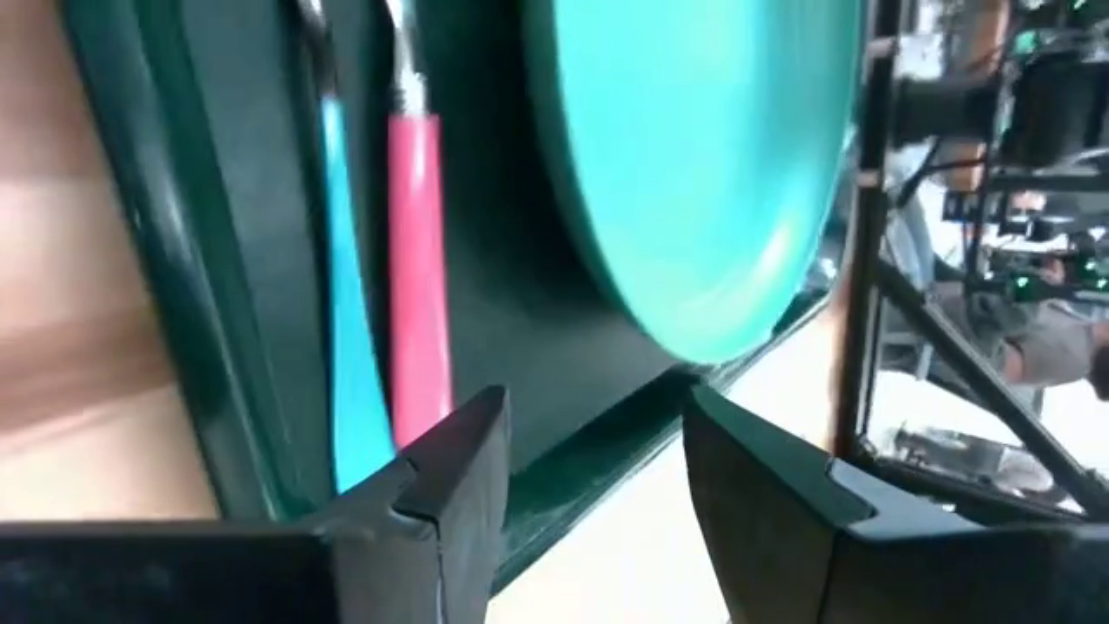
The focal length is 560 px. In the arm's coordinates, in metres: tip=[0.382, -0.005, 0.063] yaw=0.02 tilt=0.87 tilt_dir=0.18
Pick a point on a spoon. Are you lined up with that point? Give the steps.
Spoon: at (350, 349)
Spot straight below the gripper: (412, 353)
Offset right in the image ≈ -0.015 m
Offset up in the image ≈ 0.003 m
Image right, in the arm's axes = (cos(yaw), sin(yaw)) = (cos(0.02), sin(0.02)) = (1.000, 0.020)
Image up, in the arm's axes = (-sin(yaw), cos(yaw)) = (-0.020, 1.000)
Move = offset right * image right + offset up * image up = -0.015 * (1.000, 0.020) + 0.003 * (-0.020, 1.000) = (-0.015, 0.003) m
Goal = tip + move = (0.382, -0.005) + (-0.015, 0.003) = (0.367, -0.002) m
Distance to move = sqrt((-0.015)^2 + 0.003^2) = 0.015 m
Lined up (within 0.02 m)? 0.015 < 0.02, so yes
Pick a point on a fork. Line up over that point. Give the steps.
Fork: at (418, 295)
Spot straight below the gripper: (412, 353)
Offset right in the image ≈ 0.002 m
Offset up in the image ≈ 0.016 m
Image right, in the arm's axes = (cos(yaw), sin(yaw)) = (cos(0.02), sin(0.02)) = (1.000, 0.020)
Image up, in the arm's axes = (-sin(yaw), cos(yaw)) = (-0.020, 1.000)
Move = offset right * image right + offset up * image up = 0.002 * (1.000, 0.020) + 0.016 * (-0.020, 1.000) = (0.002, 0.016) m
Goal = tip + move = (0.382, -0.005) + (0.002, 0.016) = (0.384, 0.011) m
Distance to move = sqrt(0.002^2 + 0.016^2) = 0.016 m
Already lined up (within 0.02 m)? 0.016 < 0.02, so yes
